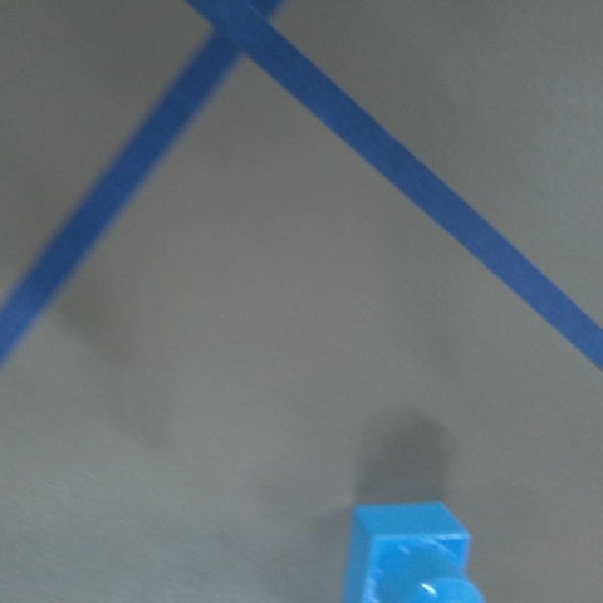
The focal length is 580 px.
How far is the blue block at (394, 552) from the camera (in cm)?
17.2
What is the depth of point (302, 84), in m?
0.15
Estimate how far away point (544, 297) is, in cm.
18.0
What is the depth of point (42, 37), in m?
0.14
